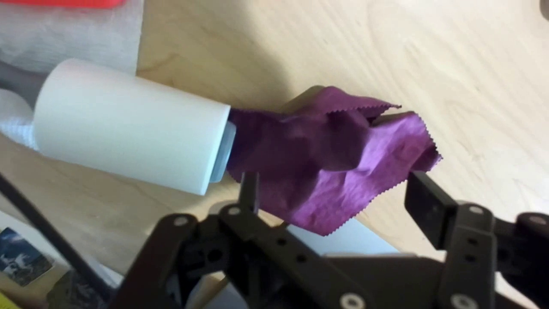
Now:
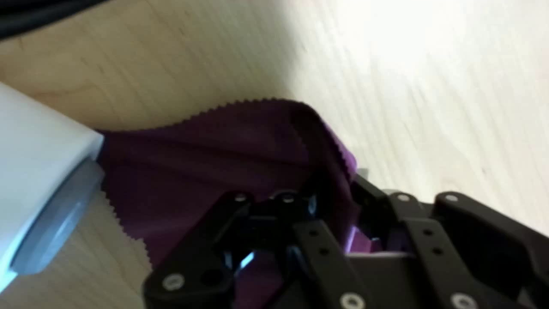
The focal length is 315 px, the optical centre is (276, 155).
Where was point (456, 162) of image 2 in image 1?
[453, 87]
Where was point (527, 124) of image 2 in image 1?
[508, 47]
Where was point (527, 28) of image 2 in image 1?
out of view
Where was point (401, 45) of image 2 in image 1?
[392, 19]
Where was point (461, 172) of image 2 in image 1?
[459, 94]
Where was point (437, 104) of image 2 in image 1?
[428, 51]
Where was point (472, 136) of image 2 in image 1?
[462, 67]
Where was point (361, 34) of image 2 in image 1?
[362, 20]
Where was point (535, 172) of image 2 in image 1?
[523, 80]
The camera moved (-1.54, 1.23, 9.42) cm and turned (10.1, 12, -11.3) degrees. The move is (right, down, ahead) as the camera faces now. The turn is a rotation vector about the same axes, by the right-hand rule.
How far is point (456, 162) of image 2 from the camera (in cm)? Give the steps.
In image 1: (453, 87)
Lens distortion: small
Corrected for the turn = (453, 87) rotated by (-10.1, -12, 11.3) degrees = (376, 173)
Disparity in x = 376 − 456 = -80 px
Pixels from centre = 376 − 276 = 100 px
Depth = (focal length × move right − pixels from centre × move ahead) / disparity = (315 × (-1.54) − 100 × 9.42) / (-80) = (-485.1 − 942) / (-80) = -1427.1 / (-80) = 17.8 cm
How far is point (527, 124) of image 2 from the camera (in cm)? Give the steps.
In image 1: (508, 47)
Lens distortion: small
Corrected for the turn = (508, 47) rotated by (-10.1, -12, 11.3) degrees = (423, 149)
Disparity in x = 423 − 527 = -104 px
Pixels from centre = 423 − 276 = 147 px
Depth = (focal length × move right − pixels from centre × move ahead) / disparity = (315 × (-1.54) − 147 × 9.42) / (-104) = (-485.1 − 1384.74) / (-104) = -1869.84 / (-104) = 18.0 cm
